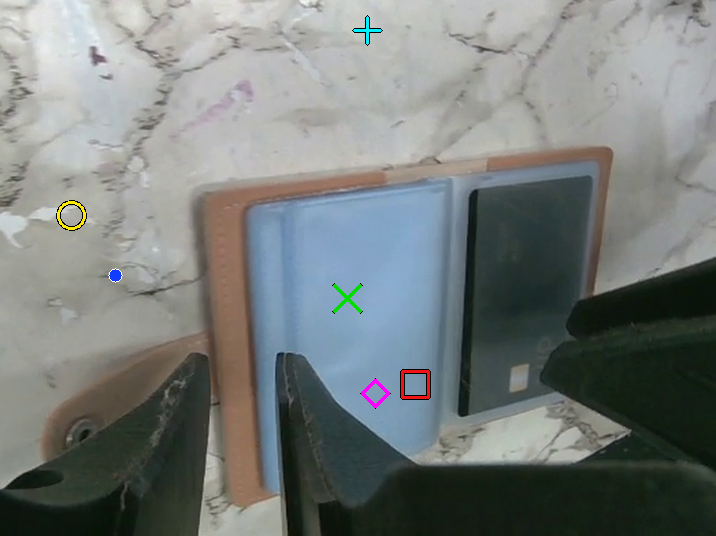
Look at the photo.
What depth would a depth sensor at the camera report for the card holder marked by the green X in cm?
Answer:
18.4 centimetres
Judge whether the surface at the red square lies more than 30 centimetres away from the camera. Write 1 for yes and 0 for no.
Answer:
0
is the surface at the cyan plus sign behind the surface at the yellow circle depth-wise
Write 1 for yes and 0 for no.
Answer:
1
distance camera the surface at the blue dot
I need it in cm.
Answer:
15.3 centimetres
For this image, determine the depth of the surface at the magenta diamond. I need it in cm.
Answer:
19.9 centimetres
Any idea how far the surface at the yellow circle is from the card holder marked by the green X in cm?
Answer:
8.3 centimetres
